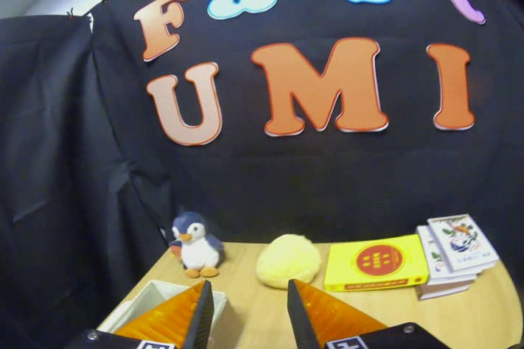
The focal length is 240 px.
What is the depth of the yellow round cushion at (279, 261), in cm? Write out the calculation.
Real size ≈ 15.7 cm
Edge pixels: (256, 261), (320, 261)
Size in the image = 320 − 256 = 64 px
Depth = focal length × real size ÷ size in the image = 240 × 15.7 ÷ 64 = 58.9 cm
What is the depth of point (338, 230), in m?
0.77
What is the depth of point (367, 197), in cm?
68.5
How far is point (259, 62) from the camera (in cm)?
63.1
